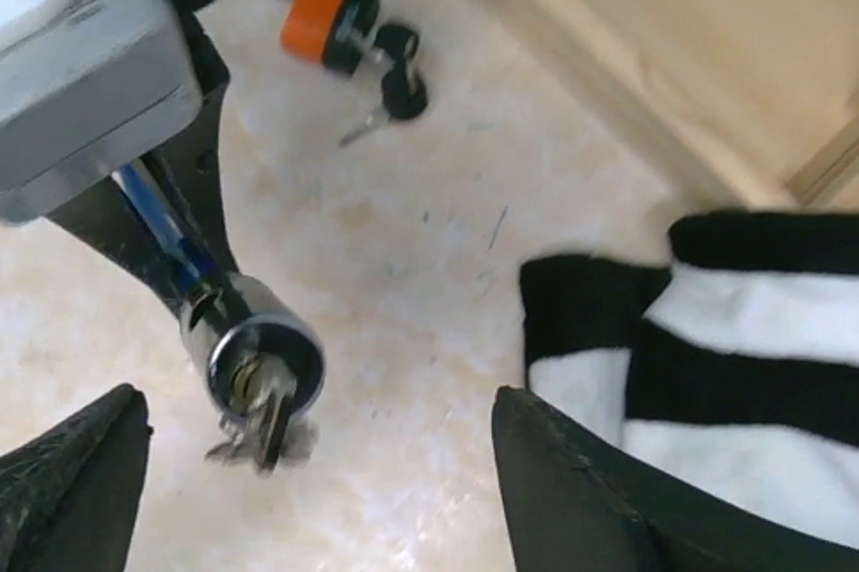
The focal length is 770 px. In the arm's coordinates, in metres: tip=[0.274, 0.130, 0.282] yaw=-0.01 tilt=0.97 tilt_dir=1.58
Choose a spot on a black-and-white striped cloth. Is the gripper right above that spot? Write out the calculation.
Black-and-white striped cloth: at (845, 370)
Spot straight below the gripper: (349, 386)
Error right in the picture ≈ 0.239 m
Error up in the picture ≈ 0.008 m
Picture right, in the arm's axes = (cos(yaw), sin(yaw)) = (cos(-0.01), sin(-0.01)) = (1.000, -0.010)
Picture up, in the arm's axes = (-sin(yaw), cos(yaw)) = (0.010, 1.000)
Move = error right × picture right + error up × picture up = 0.239 × (1.000, -0.010) + 0.008 × (0.010, 1.000) = (0.239, 0.006) m
Target = tip + move = (0.274, 0.130) + (0.239, 0.006) = (0.513, 0.136) m
Length of the move = √(0.239² + 0.006²) = 0.239 m
Lined up (within 0.02 m)? 0.239 ≥ 0.02, so no
